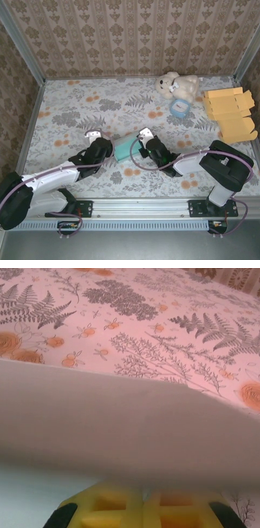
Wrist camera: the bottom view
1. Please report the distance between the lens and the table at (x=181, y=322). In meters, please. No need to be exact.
0.30 meters
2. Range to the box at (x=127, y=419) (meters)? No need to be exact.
0.19 meters
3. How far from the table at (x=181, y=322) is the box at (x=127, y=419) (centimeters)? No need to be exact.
19 centimeters
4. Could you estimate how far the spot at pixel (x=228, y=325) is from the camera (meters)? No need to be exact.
0.32 meters
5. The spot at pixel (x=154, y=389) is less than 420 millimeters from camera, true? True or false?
True
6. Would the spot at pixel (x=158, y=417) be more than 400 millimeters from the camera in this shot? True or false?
False
